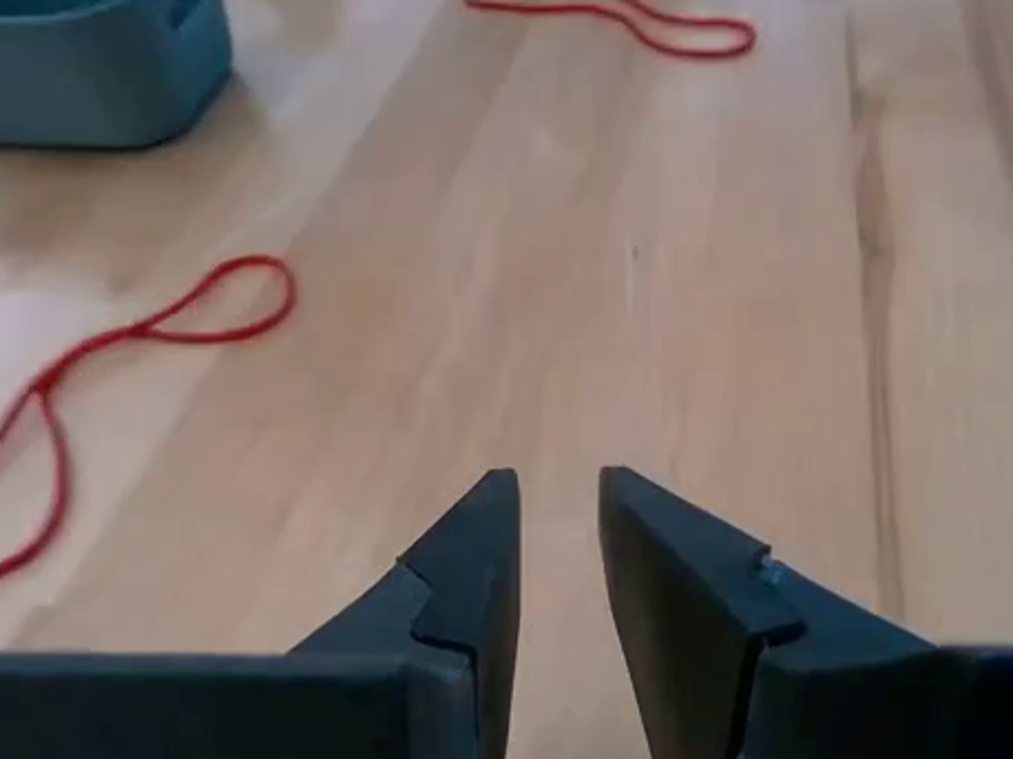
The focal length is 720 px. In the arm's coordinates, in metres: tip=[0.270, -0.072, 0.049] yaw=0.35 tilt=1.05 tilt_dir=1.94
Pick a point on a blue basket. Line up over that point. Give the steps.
Blue basket: at (34, 63)
Going straight down, the gripper lands at: (544, 650)
Gap right in the picture ≈ -0.180 m
Gap up in the picture ≈ 0.205 m
Picture right, in the arm's axes = (cos(yaw), sin(yaw)) = (cos(0.35), sin(0.35)) = (0.939, 0.343)
Picture up, in the arm's axes = (-sin(yaw), cos(yaw)) = (-0.343, 0.939)
Move = gap right × picture right + gap up × picture up = -0.180 × (0.939, 0.343) + 0.205 × (-0.343, 0.939) = (-0.239, 0.131) m
Target = tip + move = (0.270, -0.072) + (-0.239, 0.131) = (0.031, 0.059) m
Distance to move = √((-0.239)² + 0.131²) = 0.273 m
Already lined up (within 0.02 m)? 0.273 ≥ 0.02, so no
